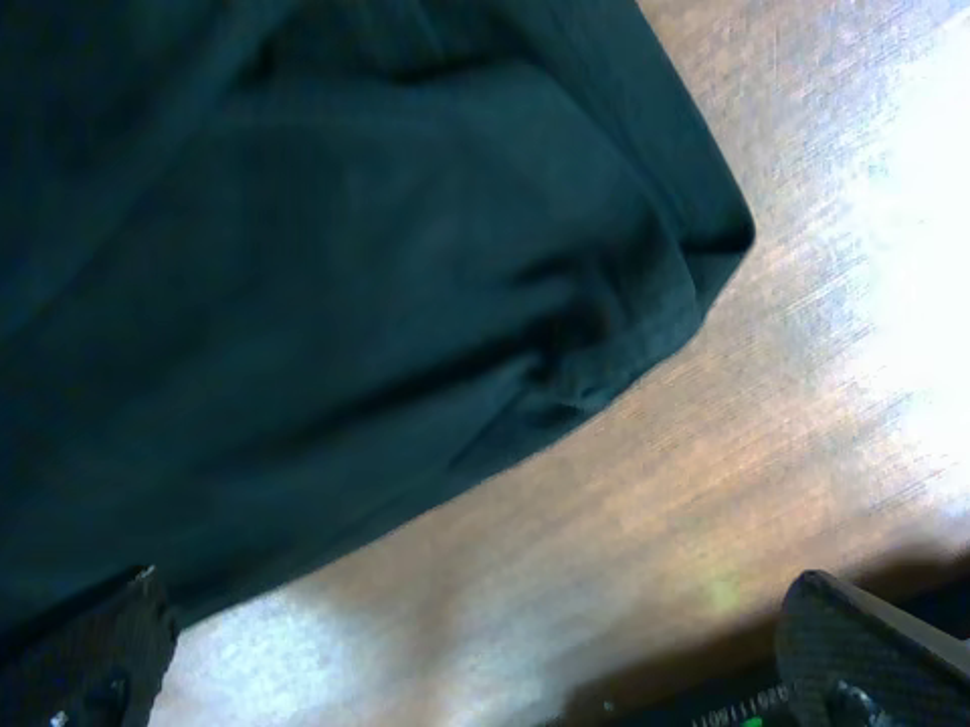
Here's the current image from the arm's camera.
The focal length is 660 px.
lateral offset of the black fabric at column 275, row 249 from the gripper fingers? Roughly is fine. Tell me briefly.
7 centimetres to the left.
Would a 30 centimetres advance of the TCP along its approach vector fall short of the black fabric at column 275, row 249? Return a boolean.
False
